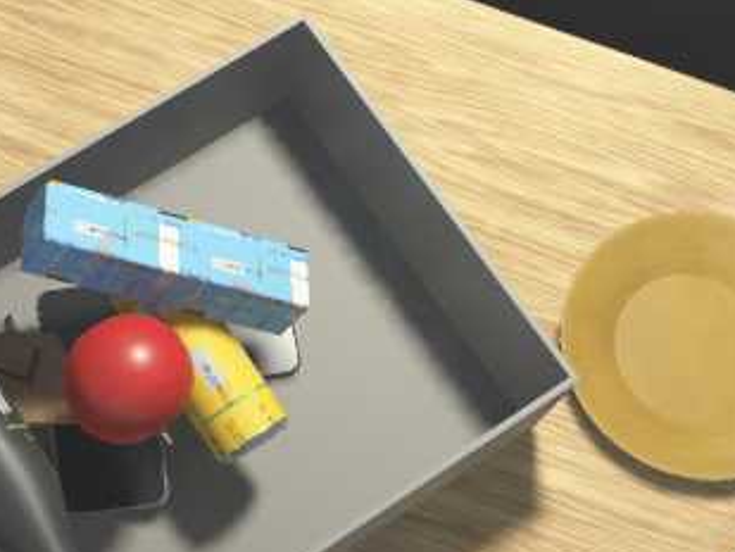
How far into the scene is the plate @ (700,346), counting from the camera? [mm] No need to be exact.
1117
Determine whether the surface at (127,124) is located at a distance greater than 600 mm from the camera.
yes
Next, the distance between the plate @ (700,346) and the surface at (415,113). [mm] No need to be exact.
262
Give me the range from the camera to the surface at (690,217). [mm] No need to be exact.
1132
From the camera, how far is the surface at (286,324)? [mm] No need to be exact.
983
